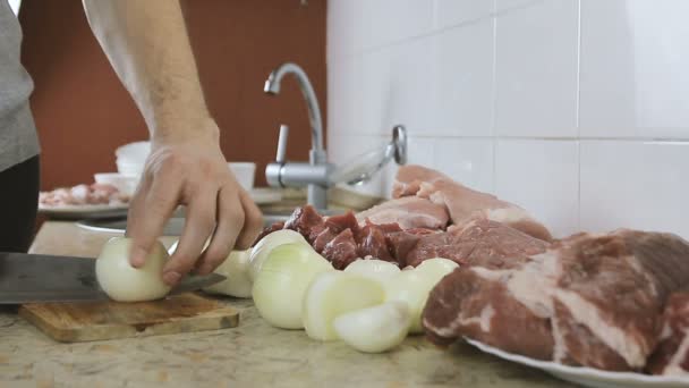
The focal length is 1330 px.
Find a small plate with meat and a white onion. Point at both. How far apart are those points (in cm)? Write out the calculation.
Small plate with meat: at (84, 202), depth ≈ 234.7 cm
White onion: at (286, 284), depth ≈ 133.5 cm
Offset in the image plane ≈ 40.9 cm
Depth offset = 234.7 - 133.5 = 101.2 cm
Straight-line distance = sqrt(offset in the image plane^2 + depth offset^2) = sqrt(40.9^2 + 101.2^2) = 109.2 cm
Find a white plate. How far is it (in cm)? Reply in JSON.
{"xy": [84, 211], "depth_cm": 229.5}
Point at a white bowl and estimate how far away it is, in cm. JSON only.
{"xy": [118, 182], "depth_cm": 247.0}
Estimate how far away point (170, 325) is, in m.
1.32
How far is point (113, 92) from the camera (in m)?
2.85
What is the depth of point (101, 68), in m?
2.84
